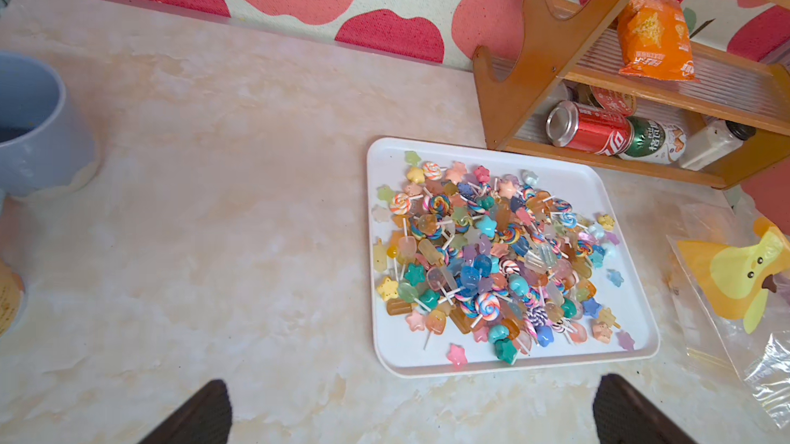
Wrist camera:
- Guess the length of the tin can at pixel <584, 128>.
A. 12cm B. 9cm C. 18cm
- A.
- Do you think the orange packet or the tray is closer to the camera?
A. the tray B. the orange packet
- B.
